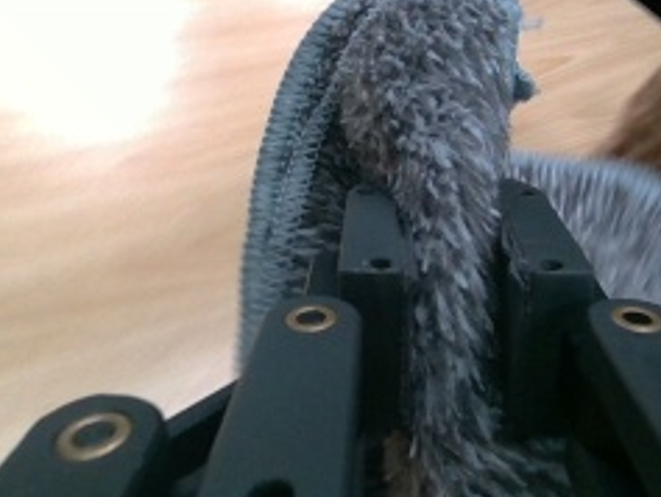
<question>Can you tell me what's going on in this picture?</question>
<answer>A black gripper has a fold of fluffy grey fabric with a stitched blue-grey edge between its jaws, above a light wood-grain surface.</answer>
<question>From the camera's point of view, is the surface at column 34, row 51 or the surface at column 26, row 383 farther away?</question>
<answer>The surface at column 34, row 51.</answer>
<question>Distance of the surface at column 453, row 152 from the lens? Roughly is fine.</question>
<answer>101 millimeters.</answer>
<question>What's farther from the viewpoint: the surface at column 564, row 29 or the grey fabric at column 439, row 113?</question>
<answer>The surface at column 564, row 29.</answer>
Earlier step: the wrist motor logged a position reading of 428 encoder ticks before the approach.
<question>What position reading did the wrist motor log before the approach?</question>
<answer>428 encoder ticks</answer>
<question>How far is the surface at column 428, row 40 from me, looking through this camera? Roughly is fine.</question>
<answer>115 millimeters.</answer>
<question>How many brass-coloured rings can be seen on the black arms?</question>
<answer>Three rings.</answer>
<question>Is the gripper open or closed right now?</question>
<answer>It is partly open, with its jaws on either side of a thick fold of material.</answer>
